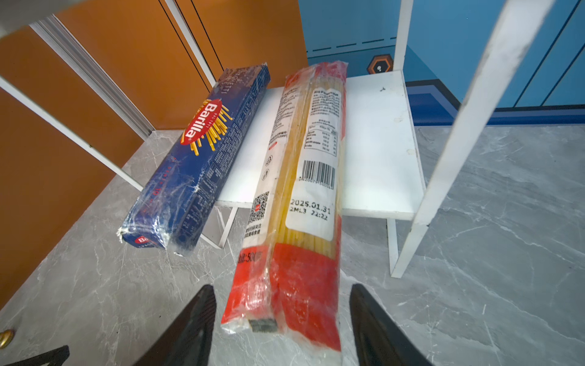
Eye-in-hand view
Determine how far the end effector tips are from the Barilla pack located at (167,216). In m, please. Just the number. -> 0.127
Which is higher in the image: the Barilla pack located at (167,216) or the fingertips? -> the Barilla pack located at (167,216)
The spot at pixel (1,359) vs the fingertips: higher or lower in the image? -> lower
